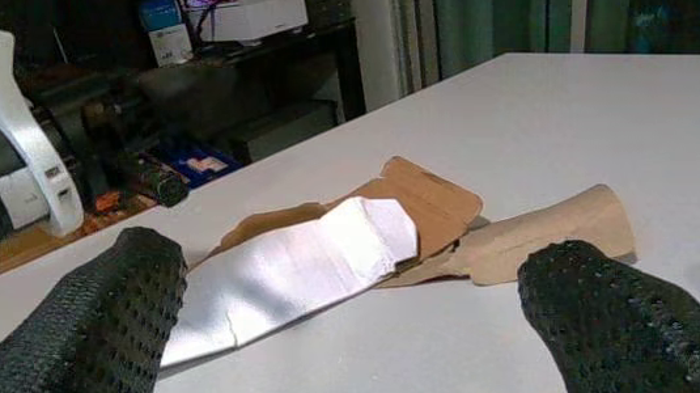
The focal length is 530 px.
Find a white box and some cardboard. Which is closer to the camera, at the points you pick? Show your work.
White box: at (172, 41), depth ≈ 126.0 cm
Cardboard: at (491, 253), depth ≈ 28.9 cm
Compare the depths: 28.9 < 126.0
Answer: cardboard
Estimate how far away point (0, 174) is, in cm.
19.5
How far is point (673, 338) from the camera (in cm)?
6.6
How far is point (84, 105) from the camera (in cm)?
21.7
